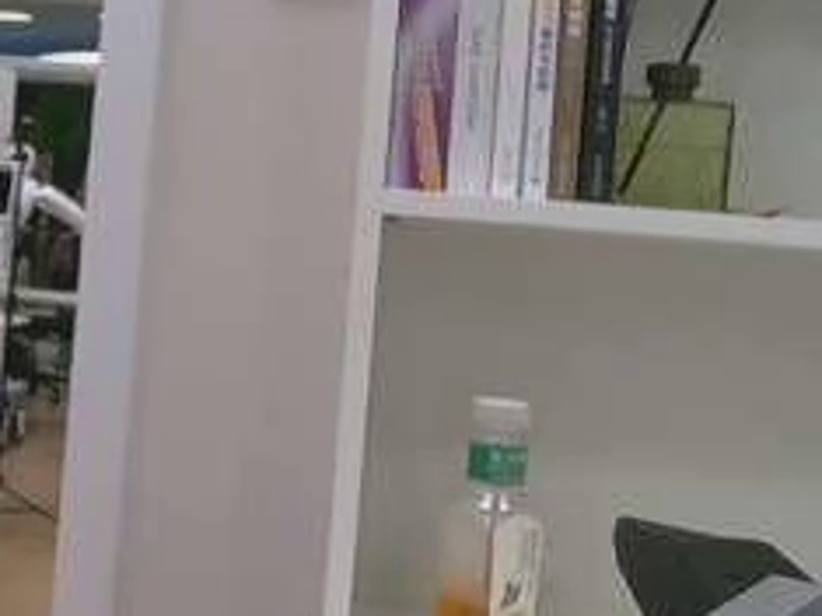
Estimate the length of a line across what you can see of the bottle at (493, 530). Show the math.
Actual span ≈ 6.4 cm
Endpoints: (446, 527), (540, 534)
Span in pixels = sqrt((540 - 446)^2 + (534 - 527)^2) = 94 px
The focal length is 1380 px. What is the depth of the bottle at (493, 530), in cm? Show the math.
Depth = focal length * actual span / span in pixels = 1380 * 6.4 / 94 = 94.0 cm
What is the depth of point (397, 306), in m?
1.178
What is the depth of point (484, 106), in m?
0.994
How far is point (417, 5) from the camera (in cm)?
100.2
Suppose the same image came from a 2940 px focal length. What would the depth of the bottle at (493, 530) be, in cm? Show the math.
Depth = focal length * actual span / span in pixels = 2940 * 6.4 / 94 = 200.2 cm
